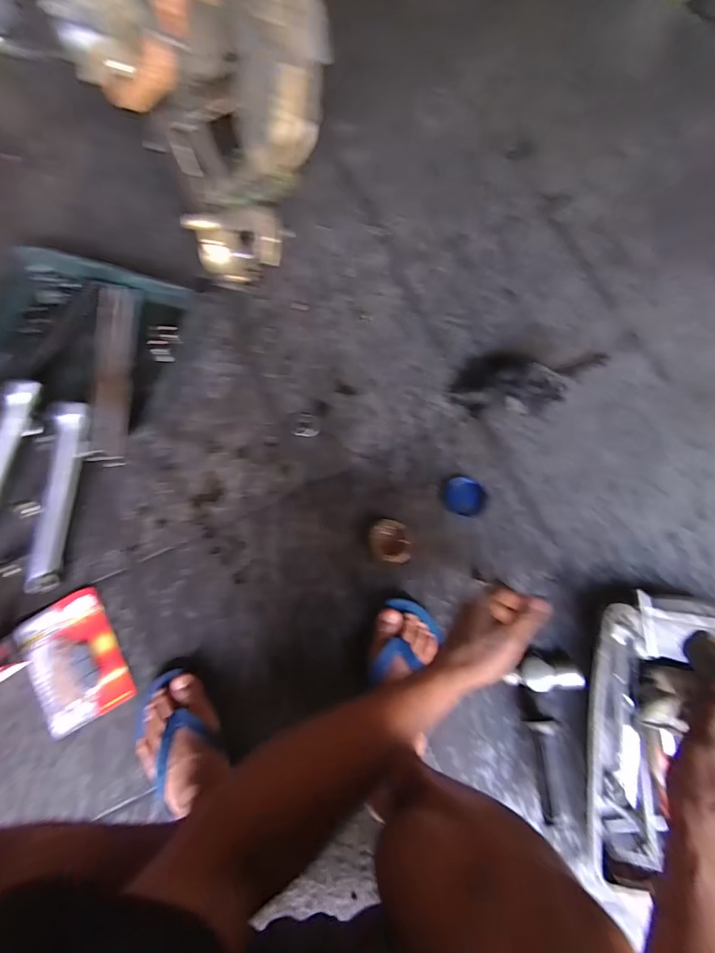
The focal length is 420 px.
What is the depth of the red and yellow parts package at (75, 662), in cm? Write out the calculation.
Endpoints: (0, 683), (109, 620)
Real span ≈ 18.4 cm
Span in pixels = √((109 - 0)² + (683 - 620)²) = 126 px
Depth = focal length × real span / span in pixels = 420 × 18.4 / 126 = 61.3 cm
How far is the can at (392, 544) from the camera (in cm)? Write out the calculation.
Endpoints: (389, 518), (389, 563)
Real span ≈ 6.7 cm
Span in pixels = 563 - 518 = 45 px
Depth = focal length × real span / span in pixels = 420 × 6.7 / 45 = 62.5 cm
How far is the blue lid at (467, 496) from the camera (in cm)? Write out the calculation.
Endpoints: (441, 496), (488, 496)
Real span ≈ 7.2 cm
Span in pixels = 488 - 441 = 47 px
Depth = focal length × real span / span in pixels = 420 × 7.2 / 47 = 64.3 cm
